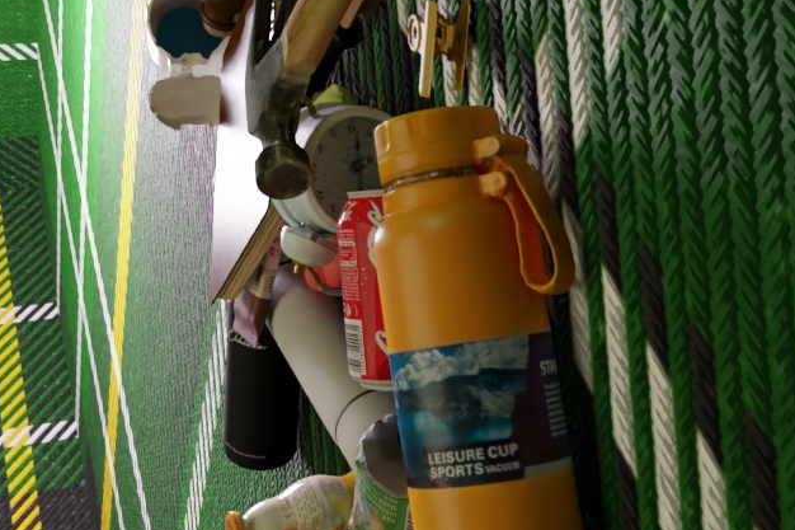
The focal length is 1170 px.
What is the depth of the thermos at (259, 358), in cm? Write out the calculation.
Opposite edges: (276, 238), (276, 468)
Actual size parallel to the image plane ≈ 18.1 cm
Size in pixels = 468 - 238 = 230 px
Depth = focal length · actual size / size in pixels = 1170 · 18.1 / 230 = 92.1 cm
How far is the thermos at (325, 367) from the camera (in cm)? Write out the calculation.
Opposite edges: (276, 278), (370, 425)
Actual size parallel to the image plane ≈ 11.5 cm
Size in pixels = √((370 - 276)² + (425 - 278)²) = 174 px
Depth = focal length · actual size / size in pixels = 1170 · 11.5 / 174 = 77.3 cm
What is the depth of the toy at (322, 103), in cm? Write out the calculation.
Opposite edges: (335, 84), (324, 293)
Actual size parallel to the image plane ≈ 13.6 cm
Size in pixels = √((335 - 324)² + (293 - 84)²) = 209 px
Depth = focal length · actual size / size in pixels = 1170 · 13.6 / 209 = 76.1 cm
